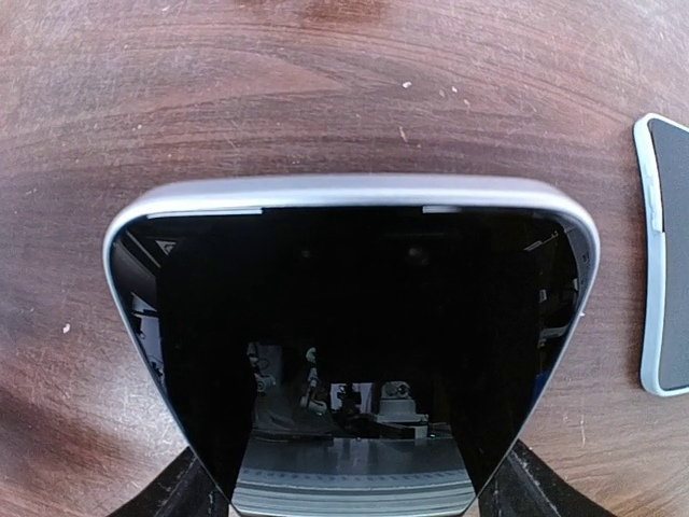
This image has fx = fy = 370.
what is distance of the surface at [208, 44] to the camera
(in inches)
5.5 inches or so.
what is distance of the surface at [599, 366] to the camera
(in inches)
5.4 inches or so.
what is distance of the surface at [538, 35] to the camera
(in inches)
6.1 inches or so.
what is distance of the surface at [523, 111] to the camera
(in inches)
5.8 inches or so.
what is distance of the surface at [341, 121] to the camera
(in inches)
5.5 inches or so.
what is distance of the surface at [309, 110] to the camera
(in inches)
5.5 inches or so.
